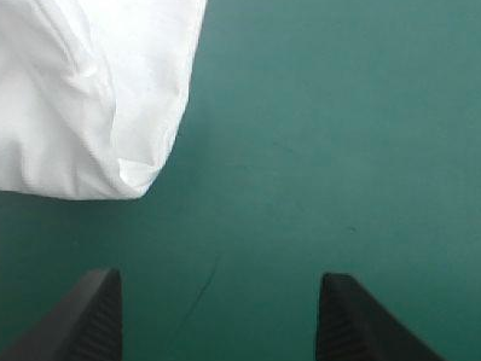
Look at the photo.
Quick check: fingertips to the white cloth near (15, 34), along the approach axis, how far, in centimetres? 7.2cm
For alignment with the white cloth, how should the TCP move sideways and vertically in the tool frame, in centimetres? 5.9cm to the left, 4.6cm up
